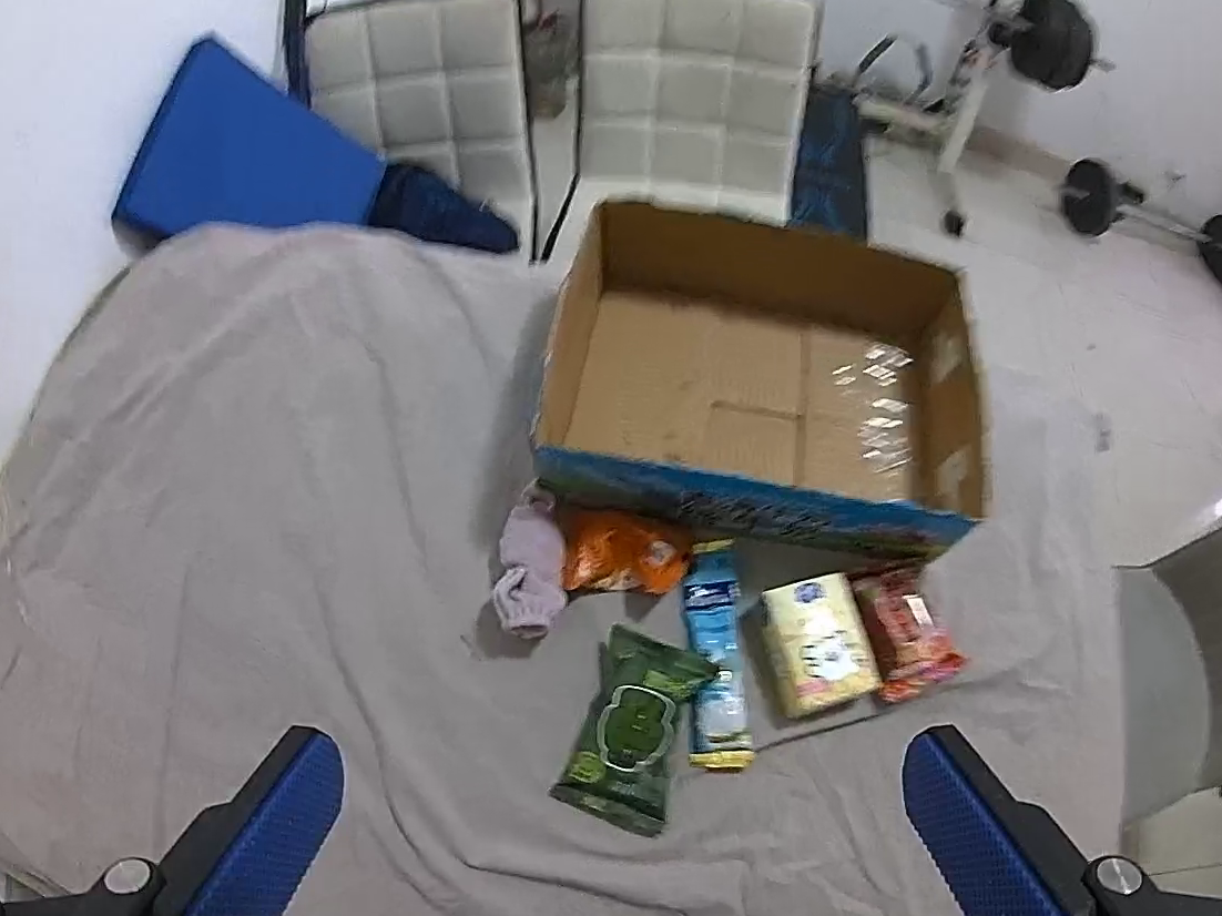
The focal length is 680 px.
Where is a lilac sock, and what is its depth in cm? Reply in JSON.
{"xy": [529, 570], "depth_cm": 45.4}
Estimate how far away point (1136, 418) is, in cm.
147.9
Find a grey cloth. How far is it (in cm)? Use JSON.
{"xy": [228, 498], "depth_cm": 48.8}
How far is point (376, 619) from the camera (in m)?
0.458
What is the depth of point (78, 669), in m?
0.417
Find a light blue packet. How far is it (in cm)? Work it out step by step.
Position in the image: (715, 651)
Endpoints: (702, 550), (724, 768)
Span in the image = √((724 − 702)² + (768 − 550)²) = 219 px
Actual span ≈ 15.4 cm
Distance = focal length × actual span ÷ span in the image = 680 × 15.4 ÷ 219 = 47.8 cm
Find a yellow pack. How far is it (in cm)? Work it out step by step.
Position in the image: (817, 648)
Endpoints: (802, 581), (833, 708)
Span in the image = √((833 − 802)² + (708 − 581)²) = 131 px
Actual span ≈ 9.0 cm
Distance = focal length × actual span ÷ span in the image = 680 × 9.0 ÷ 131 = 46.7 cm
